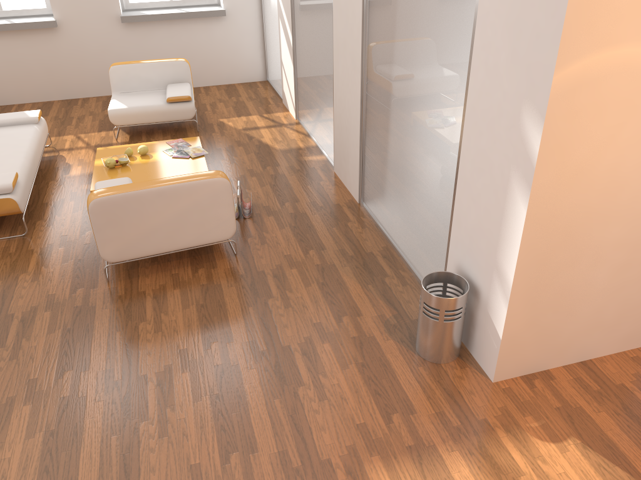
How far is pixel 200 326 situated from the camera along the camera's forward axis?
3.36 meters

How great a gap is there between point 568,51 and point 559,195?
2.05 feet

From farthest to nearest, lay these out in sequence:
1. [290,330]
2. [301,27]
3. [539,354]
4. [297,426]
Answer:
[301,27], [290,330], [539,354], [297,426]

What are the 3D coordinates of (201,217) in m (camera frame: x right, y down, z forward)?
(-0.80, -0.15, 3.74)

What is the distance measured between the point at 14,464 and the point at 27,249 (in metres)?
2.03

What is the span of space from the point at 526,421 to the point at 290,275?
176 cm

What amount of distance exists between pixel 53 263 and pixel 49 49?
4323 millimetres

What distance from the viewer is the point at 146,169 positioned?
503 centimetres

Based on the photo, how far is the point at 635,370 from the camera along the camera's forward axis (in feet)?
9.78

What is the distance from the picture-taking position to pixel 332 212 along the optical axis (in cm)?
457

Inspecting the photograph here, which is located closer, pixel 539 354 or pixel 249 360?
pixel 539 354

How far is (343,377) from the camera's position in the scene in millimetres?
2975

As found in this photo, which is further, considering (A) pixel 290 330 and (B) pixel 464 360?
(A) pixel 290 330

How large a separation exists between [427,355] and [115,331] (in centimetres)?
185

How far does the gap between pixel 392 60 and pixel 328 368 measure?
1987 mm

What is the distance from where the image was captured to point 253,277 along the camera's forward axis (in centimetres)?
380

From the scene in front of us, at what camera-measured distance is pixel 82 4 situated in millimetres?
6934

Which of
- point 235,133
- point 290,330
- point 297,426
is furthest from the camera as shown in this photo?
point 235,133

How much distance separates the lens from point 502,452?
2554mm

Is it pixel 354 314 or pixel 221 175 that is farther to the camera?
pixel 221 175

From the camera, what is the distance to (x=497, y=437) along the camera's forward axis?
2626 mm

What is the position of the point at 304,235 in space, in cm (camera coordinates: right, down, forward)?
(-12, -4, 426)

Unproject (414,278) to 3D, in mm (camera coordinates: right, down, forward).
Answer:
(636, 260, 3749)
